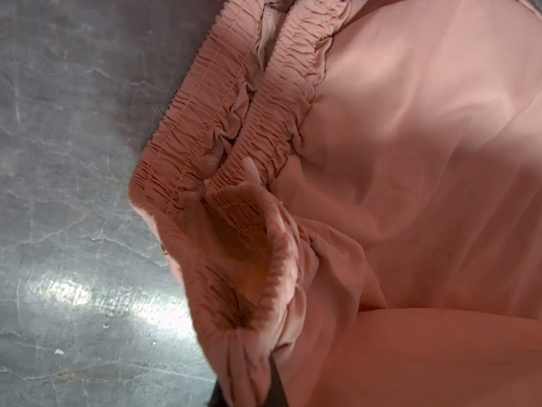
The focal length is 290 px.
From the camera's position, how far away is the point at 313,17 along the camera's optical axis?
18.8cm

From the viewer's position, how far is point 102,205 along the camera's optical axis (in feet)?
0.61

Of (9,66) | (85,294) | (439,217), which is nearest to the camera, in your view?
(9,66)

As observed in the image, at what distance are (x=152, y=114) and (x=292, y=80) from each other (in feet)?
0.31

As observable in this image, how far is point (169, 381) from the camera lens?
0.24 metres

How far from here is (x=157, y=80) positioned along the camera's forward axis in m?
0.18

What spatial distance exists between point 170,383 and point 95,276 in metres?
0.11

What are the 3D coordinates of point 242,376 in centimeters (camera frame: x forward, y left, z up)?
(7.7, 0.8, -4.2)

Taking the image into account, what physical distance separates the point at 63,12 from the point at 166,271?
16.6cm

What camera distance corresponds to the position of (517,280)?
327mm

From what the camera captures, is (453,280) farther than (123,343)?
Yes

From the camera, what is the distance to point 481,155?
280 millimetres

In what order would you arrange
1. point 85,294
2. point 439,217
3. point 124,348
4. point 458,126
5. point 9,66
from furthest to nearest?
point 439,217 → point 458,126 → point 124,348 → point 85,294 → point 9,66

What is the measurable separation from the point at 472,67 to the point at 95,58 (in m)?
0.27

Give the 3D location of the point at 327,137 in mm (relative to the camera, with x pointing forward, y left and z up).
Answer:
(216, -40, 45)

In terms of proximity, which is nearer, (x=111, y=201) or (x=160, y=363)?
(x=111, y=201)

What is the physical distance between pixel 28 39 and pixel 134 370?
22.3 centimetres

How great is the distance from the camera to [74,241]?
185 millimetres

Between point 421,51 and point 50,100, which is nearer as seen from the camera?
point 50,100

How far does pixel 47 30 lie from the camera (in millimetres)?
153

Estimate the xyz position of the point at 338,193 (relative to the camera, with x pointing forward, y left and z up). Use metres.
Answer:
(0.230, -0.051, 0.007)

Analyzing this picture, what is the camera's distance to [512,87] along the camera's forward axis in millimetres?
254

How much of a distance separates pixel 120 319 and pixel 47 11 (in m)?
0.19
